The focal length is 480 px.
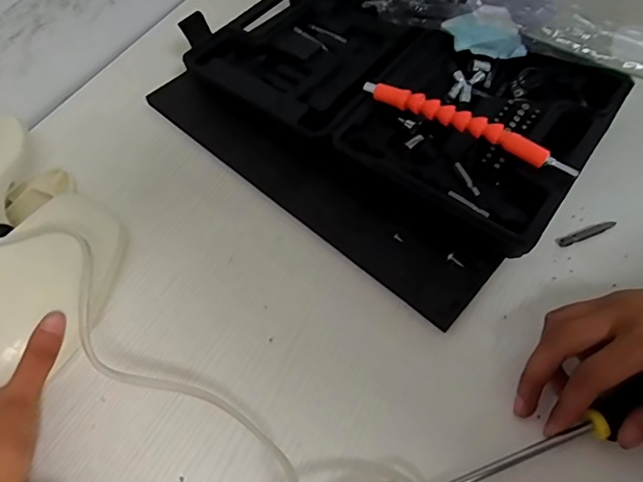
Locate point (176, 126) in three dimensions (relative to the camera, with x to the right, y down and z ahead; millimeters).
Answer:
(-132, -104, 433)

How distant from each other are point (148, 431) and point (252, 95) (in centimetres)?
26.2

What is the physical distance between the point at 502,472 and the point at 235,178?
281 millimetres

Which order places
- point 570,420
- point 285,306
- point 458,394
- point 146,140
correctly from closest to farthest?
point 570,420 < point 458,394 < point 285,306 < point 146,140

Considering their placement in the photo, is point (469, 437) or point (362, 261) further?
point (362, 261)

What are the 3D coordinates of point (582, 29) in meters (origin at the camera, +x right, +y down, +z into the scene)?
(0.228, -0.185, 0.405)

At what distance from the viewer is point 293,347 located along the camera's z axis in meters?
0.329

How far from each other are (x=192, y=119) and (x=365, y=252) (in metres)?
0.207

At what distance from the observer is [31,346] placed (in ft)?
0.974

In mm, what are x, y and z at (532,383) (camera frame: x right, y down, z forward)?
(124, 83, 287)

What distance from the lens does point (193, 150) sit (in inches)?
16.53

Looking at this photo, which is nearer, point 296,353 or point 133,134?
point 296,353

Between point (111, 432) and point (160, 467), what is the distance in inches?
1.51

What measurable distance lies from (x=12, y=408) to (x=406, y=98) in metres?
0.326

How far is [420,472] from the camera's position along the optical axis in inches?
11.18

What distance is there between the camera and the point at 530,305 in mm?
335

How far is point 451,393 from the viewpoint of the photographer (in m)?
0.308

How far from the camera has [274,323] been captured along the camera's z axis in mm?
337

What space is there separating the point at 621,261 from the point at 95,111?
0.459m

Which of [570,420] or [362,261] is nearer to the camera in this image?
[570,420]

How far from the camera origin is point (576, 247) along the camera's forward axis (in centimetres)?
35.1

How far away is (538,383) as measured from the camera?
0.939 ft

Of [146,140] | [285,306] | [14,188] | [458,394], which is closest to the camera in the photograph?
[458,394]
